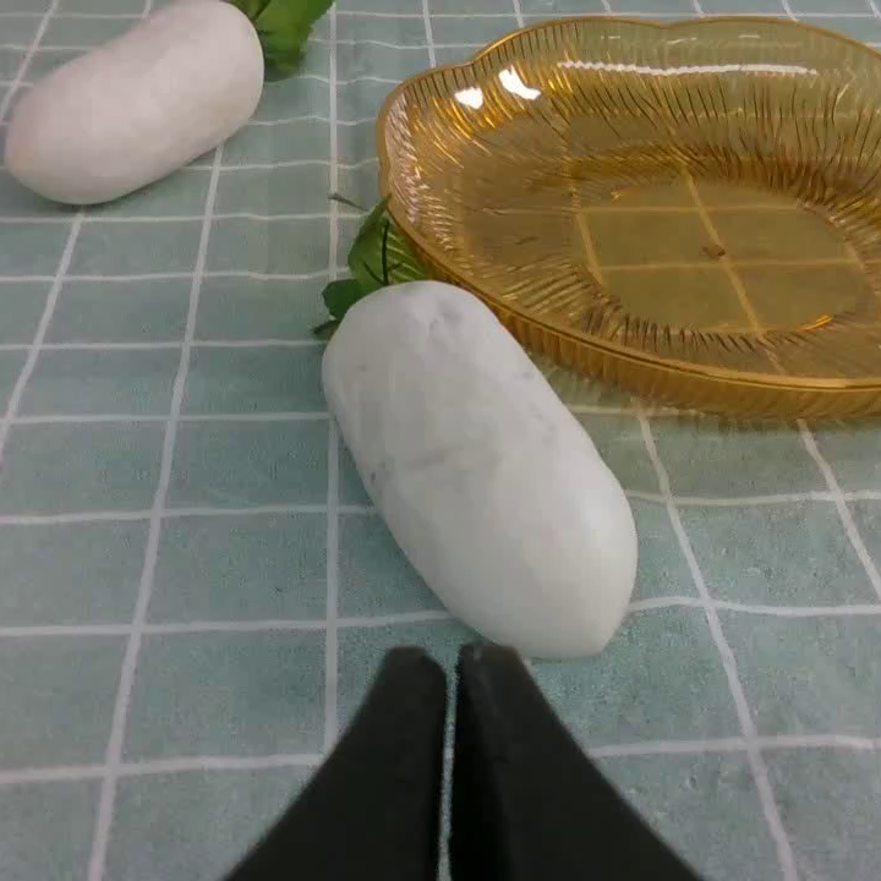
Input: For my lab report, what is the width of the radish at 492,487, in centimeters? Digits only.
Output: 5.1
